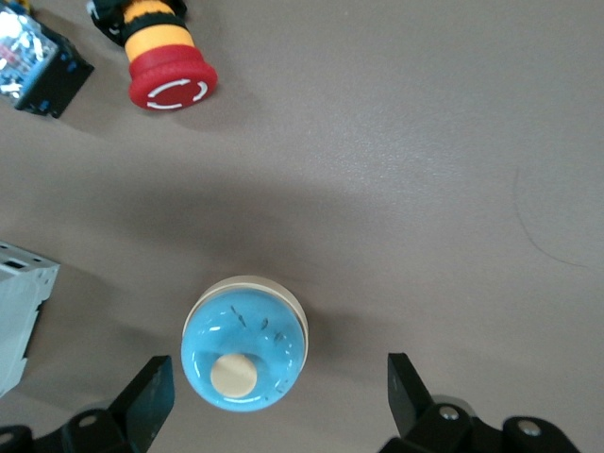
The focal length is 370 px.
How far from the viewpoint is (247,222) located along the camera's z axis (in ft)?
0.612

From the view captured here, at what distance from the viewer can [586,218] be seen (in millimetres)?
188

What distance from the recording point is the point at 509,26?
0.575ft

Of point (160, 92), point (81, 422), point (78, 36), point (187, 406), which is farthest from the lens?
point (187, 406)

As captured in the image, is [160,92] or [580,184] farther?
[580,184]

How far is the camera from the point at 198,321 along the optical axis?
16.4 centimetres

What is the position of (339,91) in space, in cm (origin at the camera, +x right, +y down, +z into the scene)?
(1.7, -6.7, 17.9)

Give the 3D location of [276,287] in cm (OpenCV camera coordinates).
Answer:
(-1.4, 3.0, 18.5)

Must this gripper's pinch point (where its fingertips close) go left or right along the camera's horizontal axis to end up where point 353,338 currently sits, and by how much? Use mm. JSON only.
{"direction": "right", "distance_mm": 37}

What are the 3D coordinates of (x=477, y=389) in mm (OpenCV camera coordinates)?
(95, 89, 200)

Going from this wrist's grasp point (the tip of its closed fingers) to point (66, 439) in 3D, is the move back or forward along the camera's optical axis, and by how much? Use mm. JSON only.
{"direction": "back", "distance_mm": 67}

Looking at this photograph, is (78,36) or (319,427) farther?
(319,427)

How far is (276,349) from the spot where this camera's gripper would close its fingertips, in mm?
7

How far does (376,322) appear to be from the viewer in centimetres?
19.4

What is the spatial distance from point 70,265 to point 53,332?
0.039 metres

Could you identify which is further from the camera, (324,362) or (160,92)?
(324,362)

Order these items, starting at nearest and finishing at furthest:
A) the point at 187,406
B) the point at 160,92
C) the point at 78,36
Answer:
the point at 160,92 < the point at 78,36 < the point at 187,406

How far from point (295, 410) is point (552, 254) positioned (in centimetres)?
16.1

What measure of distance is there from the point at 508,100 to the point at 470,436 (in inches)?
6.14

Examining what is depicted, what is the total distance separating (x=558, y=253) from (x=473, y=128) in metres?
0.080

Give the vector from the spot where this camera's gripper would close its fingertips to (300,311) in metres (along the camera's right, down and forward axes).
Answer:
(0.009, -0.017, 0.022)

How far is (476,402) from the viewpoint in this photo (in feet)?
0.658

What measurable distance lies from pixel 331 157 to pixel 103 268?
131mm

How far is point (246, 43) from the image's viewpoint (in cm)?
17.5

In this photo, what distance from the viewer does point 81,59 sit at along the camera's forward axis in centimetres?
16.5

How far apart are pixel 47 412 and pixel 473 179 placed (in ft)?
0.852

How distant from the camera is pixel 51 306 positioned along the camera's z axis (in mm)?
191
